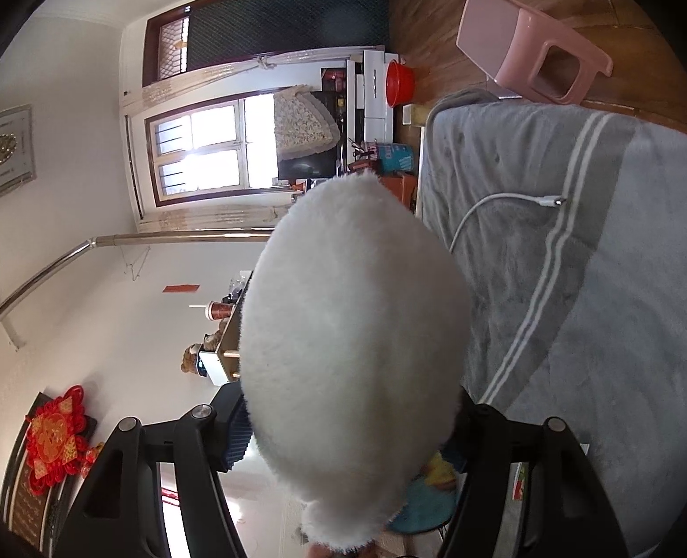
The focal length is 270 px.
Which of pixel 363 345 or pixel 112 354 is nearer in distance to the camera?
pixel 363 345

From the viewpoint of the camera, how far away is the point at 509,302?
23.8 cm

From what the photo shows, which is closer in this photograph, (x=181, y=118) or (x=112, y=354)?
(x=112, y=354)

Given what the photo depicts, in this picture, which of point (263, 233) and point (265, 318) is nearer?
point (265, 318)

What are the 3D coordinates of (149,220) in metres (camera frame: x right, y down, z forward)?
(-2.128, -0.658, 2.368)

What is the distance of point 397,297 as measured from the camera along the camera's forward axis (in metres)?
0.071

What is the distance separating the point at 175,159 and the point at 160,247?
3.209ft

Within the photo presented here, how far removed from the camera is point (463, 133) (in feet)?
0.928

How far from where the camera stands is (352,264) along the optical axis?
0.073 meters

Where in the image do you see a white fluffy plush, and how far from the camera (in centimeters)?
(352, 327), 7.0 centimeters

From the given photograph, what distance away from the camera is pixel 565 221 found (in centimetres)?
14.9

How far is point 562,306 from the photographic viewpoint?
0.523 feet

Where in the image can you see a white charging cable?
(550, 201)

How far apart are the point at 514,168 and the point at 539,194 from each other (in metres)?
0.044

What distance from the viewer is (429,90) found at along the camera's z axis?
47.13 inches

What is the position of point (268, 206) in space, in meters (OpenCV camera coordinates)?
(-0.722, -0.709, 2.486)

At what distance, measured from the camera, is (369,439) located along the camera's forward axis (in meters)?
0.063

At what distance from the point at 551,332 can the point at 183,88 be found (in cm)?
290.7

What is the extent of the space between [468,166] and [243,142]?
97.99 inches
